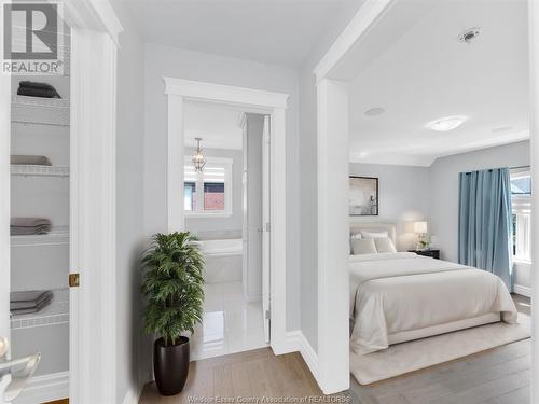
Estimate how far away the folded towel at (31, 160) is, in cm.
151.3
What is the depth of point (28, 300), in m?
1.50
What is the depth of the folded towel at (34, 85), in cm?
155.1
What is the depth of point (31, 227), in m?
1.47
